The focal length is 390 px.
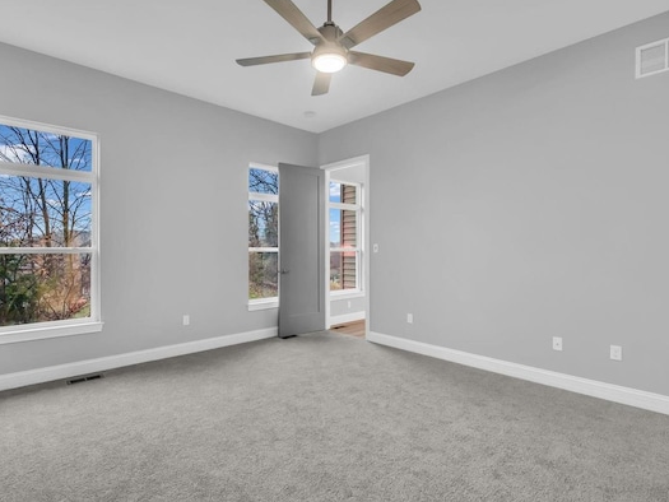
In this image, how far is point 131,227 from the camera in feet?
12.9

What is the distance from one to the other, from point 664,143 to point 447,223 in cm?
185

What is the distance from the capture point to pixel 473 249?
159 inches

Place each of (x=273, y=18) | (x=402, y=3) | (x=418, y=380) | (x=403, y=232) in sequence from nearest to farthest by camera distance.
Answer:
(x=402, y=3) → (x=273, y=18) → (x=418, y=380) → (x=403, y=232)

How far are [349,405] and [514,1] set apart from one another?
124 inches

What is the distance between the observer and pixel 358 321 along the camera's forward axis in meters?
6.39

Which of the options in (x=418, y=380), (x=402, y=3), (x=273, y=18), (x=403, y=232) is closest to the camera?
(x=402, y=3)

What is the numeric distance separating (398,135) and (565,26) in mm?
1989

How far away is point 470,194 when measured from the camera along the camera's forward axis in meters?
4.07

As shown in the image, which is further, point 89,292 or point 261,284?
point 261,284

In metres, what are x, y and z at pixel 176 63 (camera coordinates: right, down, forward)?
(-1.48, -1.76, 3.55)

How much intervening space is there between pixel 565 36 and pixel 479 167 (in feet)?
4.13

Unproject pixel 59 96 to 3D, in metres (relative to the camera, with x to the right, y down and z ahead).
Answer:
(-2.54, -1.43, 3.46)

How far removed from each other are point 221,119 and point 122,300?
2.39m

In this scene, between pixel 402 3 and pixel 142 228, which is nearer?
pixel 402 3

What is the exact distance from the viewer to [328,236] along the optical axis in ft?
18.8

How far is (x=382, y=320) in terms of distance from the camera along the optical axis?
4.92 m

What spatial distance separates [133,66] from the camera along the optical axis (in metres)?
3.62

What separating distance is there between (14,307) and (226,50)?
2945mm

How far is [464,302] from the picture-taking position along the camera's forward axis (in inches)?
162

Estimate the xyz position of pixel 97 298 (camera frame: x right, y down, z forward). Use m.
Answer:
(-2.35, 0.47, 3.75)

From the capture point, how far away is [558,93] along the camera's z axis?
3430 mm

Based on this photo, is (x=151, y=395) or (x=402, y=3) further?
(x=151, y=395)
